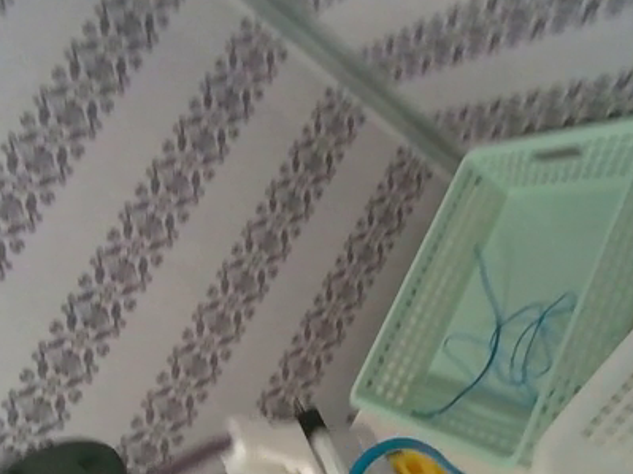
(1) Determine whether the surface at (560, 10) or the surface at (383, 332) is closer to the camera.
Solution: the surface at (560, 10)
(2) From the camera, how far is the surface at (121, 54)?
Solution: 715 millimeters
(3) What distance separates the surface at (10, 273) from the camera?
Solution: 676 millimeters
